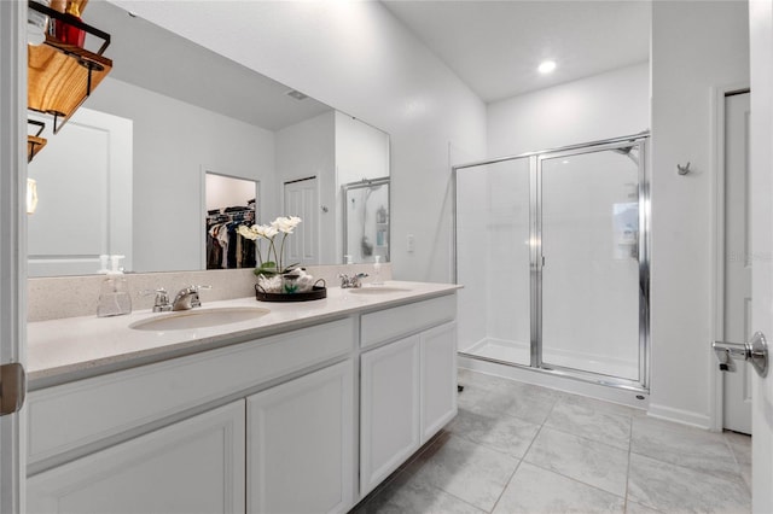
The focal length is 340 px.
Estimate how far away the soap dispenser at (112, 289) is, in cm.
105.0
